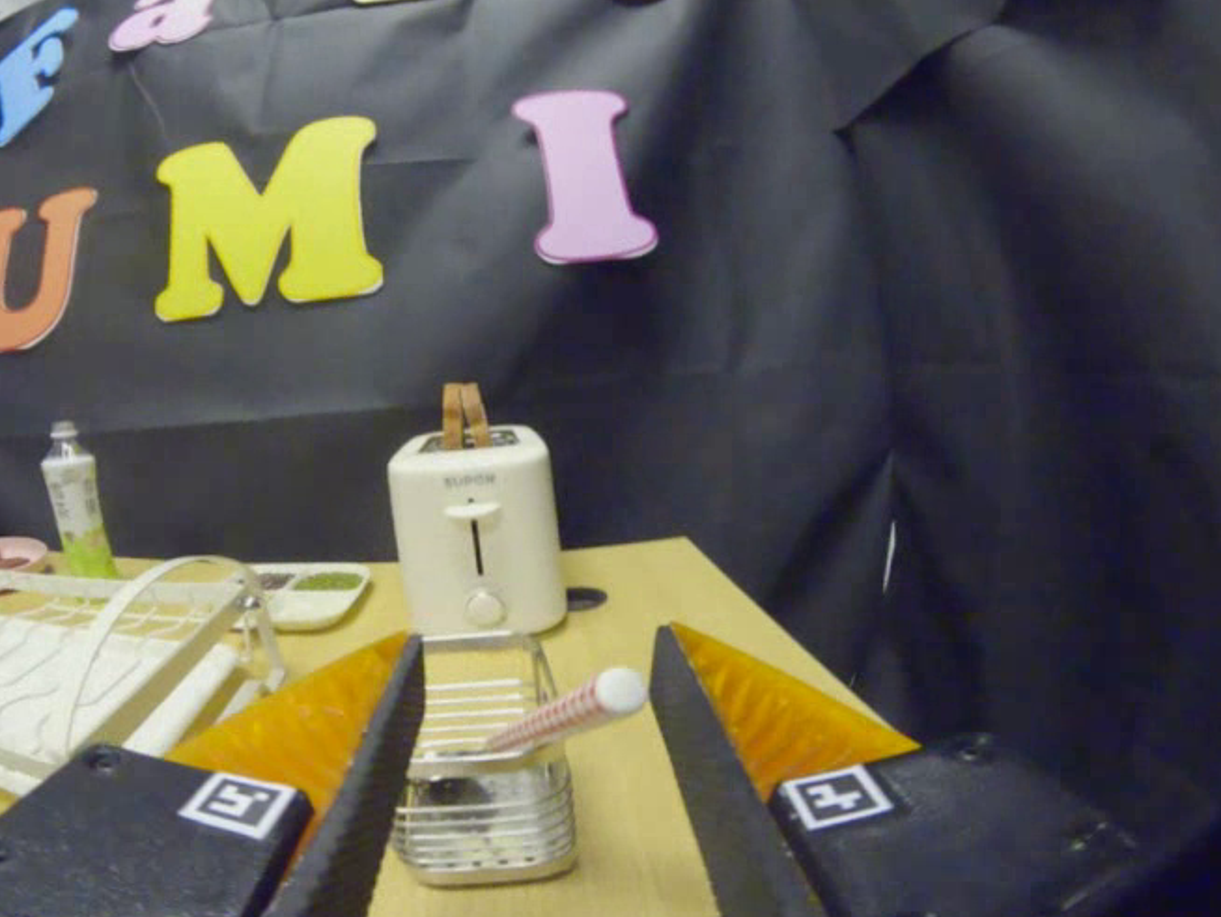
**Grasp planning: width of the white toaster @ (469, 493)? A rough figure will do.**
Probably around 11 centimetres.

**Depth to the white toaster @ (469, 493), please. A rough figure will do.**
Depth: 40 centimetres.

